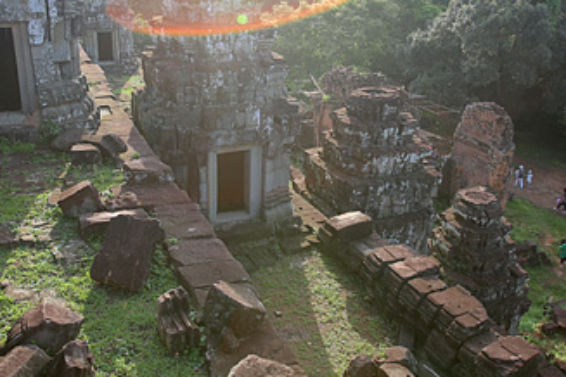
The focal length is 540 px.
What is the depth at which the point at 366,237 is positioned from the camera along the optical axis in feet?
27.5

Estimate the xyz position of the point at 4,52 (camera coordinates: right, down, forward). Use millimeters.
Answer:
(-5050, -2478, 9489)

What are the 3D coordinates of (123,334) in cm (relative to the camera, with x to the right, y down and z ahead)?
(-142, 128, 494)

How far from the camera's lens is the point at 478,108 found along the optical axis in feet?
52.3

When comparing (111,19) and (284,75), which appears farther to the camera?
(111,19)

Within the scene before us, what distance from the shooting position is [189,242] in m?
6.39

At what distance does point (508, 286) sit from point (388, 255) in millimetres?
3111

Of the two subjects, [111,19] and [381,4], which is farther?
[381,4]

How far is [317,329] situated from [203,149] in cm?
364

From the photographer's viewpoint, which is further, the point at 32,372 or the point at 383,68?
the point at 383,68

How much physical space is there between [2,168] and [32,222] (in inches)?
74.9

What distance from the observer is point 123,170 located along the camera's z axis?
792 centimetres

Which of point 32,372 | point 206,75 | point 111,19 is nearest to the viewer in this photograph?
point 32,372

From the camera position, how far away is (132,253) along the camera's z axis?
220 inches

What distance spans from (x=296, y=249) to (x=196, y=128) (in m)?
2.56

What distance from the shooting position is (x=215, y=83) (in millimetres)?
8701

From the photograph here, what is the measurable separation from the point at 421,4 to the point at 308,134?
615 inches

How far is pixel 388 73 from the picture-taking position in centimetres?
2697

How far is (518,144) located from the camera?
83.2 feet

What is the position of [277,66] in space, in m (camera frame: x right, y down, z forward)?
(-0.10, -2.10, 9.05)

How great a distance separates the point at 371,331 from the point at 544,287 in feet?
30.1

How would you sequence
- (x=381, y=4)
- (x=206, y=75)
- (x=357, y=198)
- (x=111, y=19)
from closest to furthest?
(x=206, y=75) → (x=357, y=198) → (x=111, y=19) → (x=381, y=4)

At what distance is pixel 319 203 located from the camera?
11343mm
